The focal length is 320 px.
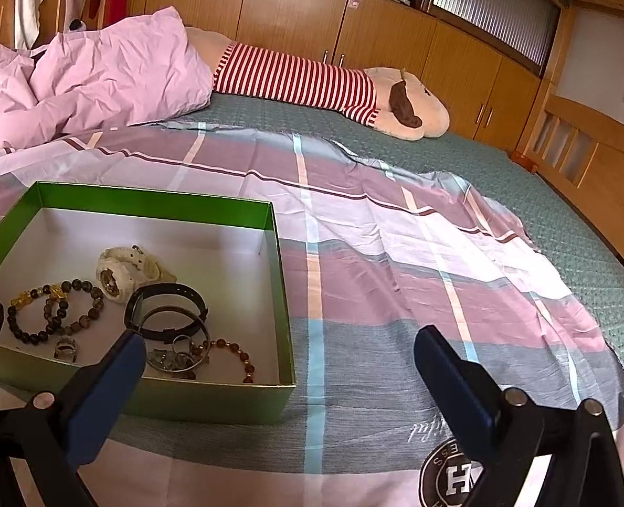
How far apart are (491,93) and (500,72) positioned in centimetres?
12.0

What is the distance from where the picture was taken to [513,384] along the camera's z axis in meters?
0.302

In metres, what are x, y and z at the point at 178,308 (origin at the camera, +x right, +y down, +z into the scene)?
(-0.112, 0.048, 0.256)

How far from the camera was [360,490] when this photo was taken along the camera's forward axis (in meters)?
0.194

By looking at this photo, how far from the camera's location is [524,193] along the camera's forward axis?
925 mm

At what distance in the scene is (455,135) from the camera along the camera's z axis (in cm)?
127.6

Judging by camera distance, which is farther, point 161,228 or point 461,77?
point 461,77

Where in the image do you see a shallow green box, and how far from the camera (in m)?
[278, 298], 0.249 m

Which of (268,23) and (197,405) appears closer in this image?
(197,405)

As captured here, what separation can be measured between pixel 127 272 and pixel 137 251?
46 millimetres

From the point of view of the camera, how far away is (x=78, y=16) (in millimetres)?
541

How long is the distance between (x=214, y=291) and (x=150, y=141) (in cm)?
37.8

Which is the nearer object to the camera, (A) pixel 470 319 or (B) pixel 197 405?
(B) pixel 197 405

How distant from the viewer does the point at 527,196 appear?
0.916 m

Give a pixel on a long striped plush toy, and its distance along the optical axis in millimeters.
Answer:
(328,92), 931 millimeters

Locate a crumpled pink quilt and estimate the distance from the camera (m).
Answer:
[92, 76], 0.468 m

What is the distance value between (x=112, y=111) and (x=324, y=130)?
52.7 centimetres

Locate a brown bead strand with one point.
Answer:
(235, 349)

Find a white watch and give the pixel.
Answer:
[124, 273]

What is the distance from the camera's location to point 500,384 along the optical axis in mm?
298

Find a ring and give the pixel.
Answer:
[66, 349]

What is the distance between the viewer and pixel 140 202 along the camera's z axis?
0.296 meters

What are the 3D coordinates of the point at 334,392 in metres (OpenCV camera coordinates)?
(0.021, 0.118, 0.258)
